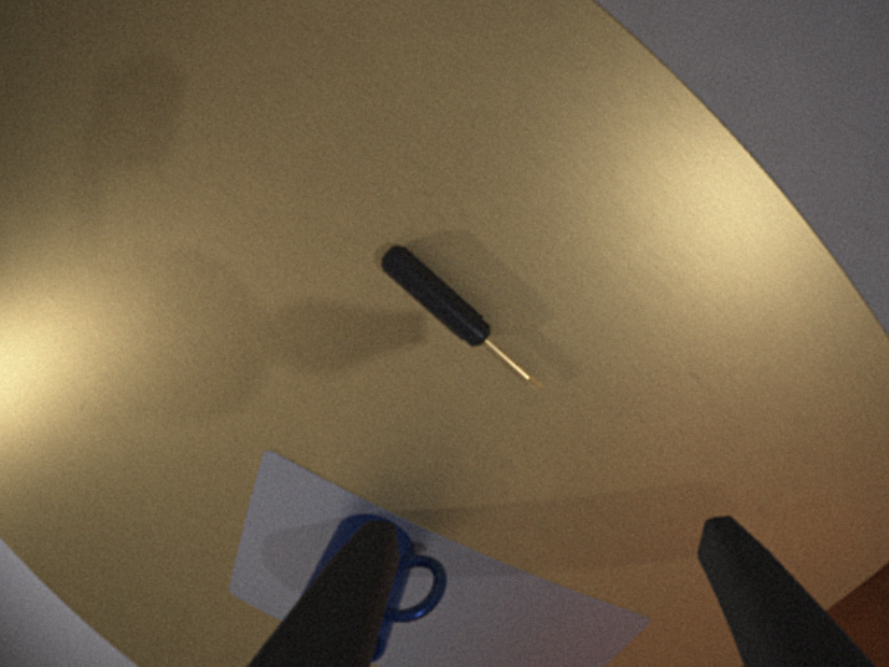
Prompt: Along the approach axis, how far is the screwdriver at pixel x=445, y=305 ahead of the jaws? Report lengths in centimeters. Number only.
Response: 19.9

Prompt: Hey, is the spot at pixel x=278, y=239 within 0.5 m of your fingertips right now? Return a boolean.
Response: True

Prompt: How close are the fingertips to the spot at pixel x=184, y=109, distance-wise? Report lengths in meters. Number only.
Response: 0.357

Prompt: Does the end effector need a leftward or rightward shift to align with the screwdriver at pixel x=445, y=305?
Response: left

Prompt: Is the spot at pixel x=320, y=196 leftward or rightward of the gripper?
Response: left

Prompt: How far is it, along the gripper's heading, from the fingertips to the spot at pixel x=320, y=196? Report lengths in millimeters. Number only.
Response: 222

